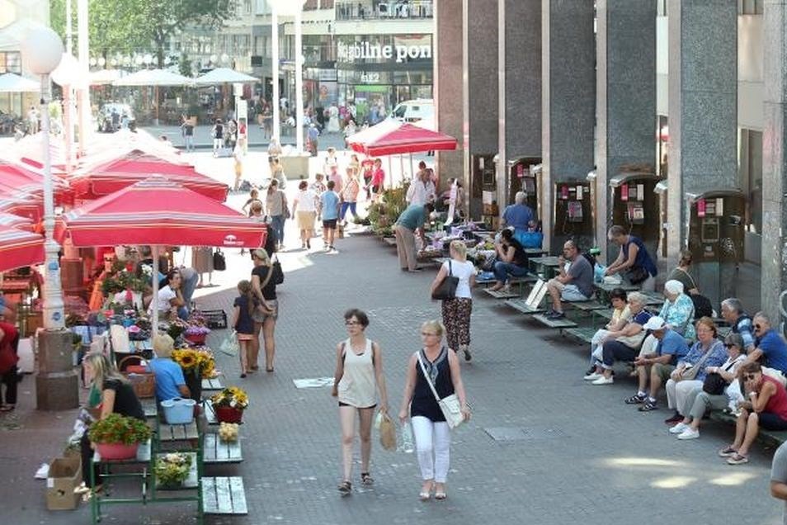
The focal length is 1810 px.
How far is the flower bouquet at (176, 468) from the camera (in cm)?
1414.1
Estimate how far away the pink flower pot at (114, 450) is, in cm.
1431.2
